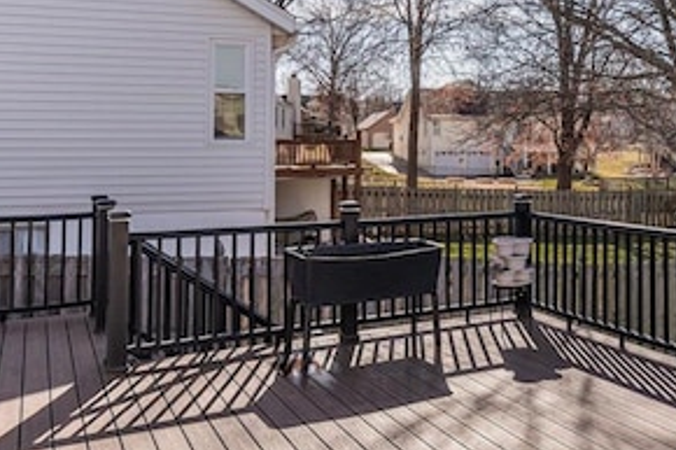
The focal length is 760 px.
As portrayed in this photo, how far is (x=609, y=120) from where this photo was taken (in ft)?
38.5

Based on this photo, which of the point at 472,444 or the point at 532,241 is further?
the point at 532,241

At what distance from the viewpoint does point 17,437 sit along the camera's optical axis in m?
3.87

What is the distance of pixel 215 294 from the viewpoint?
18.2 feet

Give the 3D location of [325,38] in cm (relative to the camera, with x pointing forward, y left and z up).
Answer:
(2275, 24, 539)

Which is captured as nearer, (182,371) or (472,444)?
(472,444)

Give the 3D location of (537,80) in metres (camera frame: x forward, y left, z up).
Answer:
(9.75, -2.63, 1.90)

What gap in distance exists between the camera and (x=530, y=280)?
229 inches

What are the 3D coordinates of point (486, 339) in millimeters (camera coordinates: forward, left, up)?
(5373, -1076, -827)

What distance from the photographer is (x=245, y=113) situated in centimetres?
1087

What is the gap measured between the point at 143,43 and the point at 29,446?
7.72 metres

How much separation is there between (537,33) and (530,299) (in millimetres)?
4813

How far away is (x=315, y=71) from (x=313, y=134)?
476cm

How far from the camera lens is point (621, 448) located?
3185mm

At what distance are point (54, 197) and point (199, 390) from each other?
6.72 m

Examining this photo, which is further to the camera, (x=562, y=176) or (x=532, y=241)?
(x=562, y=176)

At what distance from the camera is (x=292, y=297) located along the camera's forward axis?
4747 mm

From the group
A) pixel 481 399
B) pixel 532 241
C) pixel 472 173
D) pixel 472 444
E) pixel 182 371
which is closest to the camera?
pixel 472 444

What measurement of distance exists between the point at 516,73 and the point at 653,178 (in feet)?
49.5

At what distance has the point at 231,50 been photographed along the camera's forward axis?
35.6ft

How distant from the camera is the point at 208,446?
357 cm

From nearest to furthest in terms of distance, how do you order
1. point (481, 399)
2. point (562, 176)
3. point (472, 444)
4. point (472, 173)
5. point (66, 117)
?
point (472, 444)
point (481, 399)
point (66, 117)
point (562, 176)
point (472, 173)

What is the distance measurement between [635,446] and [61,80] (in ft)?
29.7
